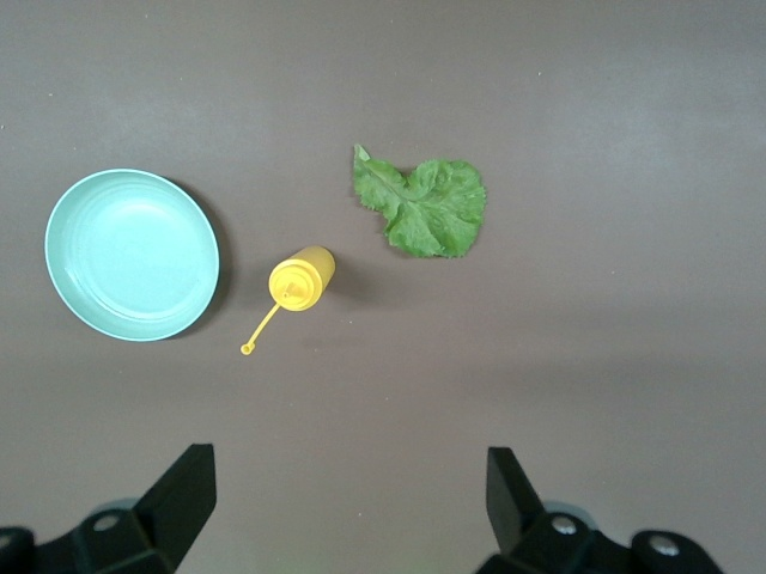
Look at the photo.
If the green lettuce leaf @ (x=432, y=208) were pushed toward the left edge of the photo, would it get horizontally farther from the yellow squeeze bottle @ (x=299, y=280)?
no
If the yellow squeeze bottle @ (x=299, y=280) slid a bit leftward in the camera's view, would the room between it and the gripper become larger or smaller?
larger
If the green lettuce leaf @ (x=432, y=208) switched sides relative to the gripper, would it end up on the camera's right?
no
